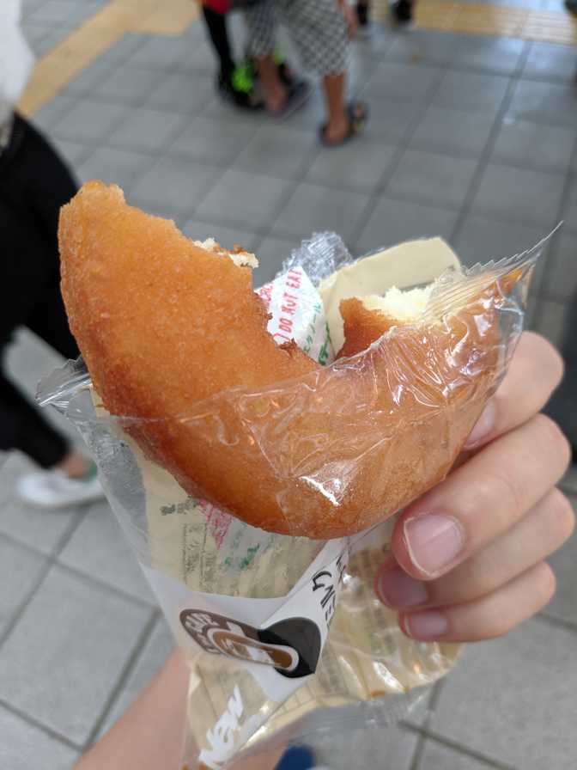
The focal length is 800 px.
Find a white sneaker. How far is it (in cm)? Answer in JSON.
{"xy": [57, 489], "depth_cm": 203.3}
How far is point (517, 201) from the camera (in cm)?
246.1
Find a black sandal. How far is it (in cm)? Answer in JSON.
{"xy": [354, 124], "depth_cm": 278.6}
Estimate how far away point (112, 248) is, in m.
1.015
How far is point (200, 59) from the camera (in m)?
3.326
